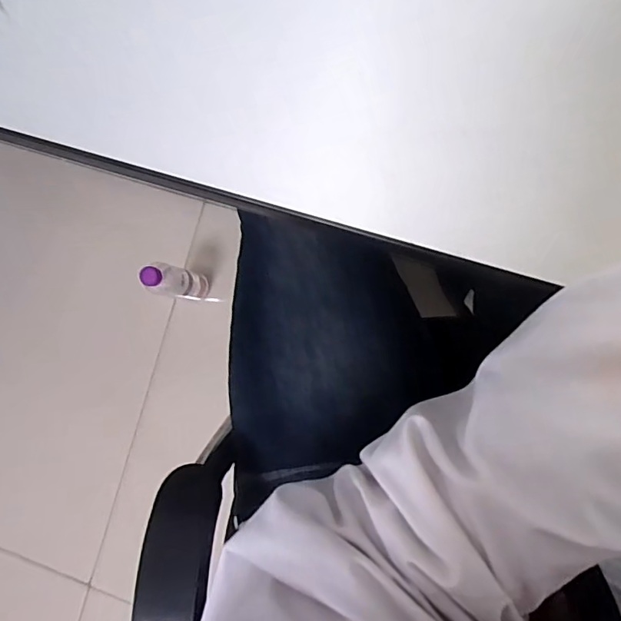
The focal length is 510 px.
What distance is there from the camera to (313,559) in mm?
192

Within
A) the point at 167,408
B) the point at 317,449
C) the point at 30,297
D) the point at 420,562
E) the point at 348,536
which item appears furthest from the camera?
the point at 167,408

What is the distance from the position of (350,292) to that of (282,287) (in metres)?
0.054

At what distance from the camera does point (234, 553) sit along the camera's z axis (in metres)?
0.235

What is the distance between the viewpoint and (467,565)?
174mm

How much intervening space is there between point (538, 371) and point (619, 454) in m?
0.041

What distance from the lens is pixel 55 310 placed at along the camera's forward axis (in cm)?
67.6

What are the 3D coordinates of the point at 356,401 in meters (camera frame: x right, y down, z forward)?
(0.035, 0.069, 0.384)

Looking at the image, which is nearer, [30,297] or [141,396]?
[30,297]

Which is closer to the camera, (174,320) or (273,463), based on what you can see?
(273,463)

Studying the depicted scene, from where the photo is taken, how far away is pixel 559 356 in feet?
0.595

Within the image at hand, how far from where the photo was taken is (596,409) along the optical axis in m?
0.162

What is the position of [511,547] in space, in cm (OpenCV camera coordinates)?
(6.8, 8.0, 17.1)

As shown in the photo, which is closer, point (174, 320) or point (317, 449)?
point (317, 449)

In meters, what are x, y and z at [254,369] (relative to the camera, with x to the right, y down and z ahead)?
(-0.044, 0.047, 0.401)

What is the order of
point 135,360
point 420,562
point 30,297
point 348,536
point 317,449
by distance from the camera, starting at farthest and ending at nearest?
point 135,360, point 30,297, point 317,449, point 348,536, point 420,562

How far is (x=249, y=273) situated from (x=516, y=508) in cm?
31.1

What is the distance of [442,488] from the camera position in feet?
0.612

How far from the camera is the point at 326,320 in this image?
39.6 cm

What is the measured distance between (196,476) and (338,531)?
0.201 m

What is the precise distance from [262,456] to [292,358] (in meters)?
0.078

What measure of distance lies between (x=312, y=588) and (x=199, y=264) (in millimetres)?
812

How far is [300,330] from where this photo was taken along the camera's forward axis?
0.396m
